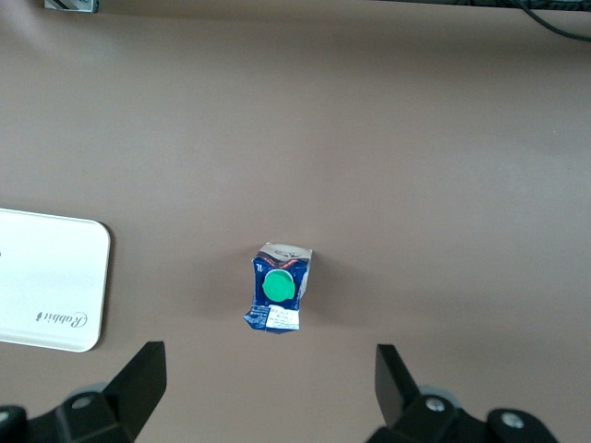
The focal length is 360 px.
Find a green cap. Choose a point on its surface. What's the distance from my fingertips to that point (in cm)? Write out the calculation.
Where the fingertips would meet: pixel (274, 353), depth ≈ 16.4 cm
Green cap: pixel (278, 285), depth ≈ 38.6 cm
Ahead = object depth − fingertip depth = 38.6 − 16.4 = 22.2 cm
Right of the fingertips ≈ -1.0 cm
Down from the fingertips ≈ 0.8 cm
Straight-line distance = √(ahead² + right² + down²) = √(22.2² + (-1.0)² + 0.8²) = 22.2 cm
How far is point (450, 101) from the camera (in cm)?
56.1
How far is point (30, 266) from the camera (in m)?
0.591
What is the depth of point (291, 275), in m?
0.389
